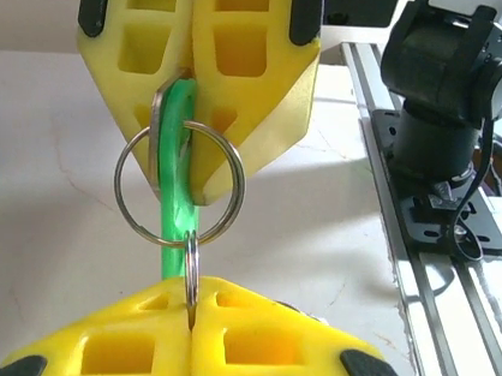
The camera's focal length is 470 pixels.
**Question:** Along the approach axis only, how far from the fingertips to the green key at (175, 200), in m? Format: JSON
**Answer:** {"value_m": 0.009}

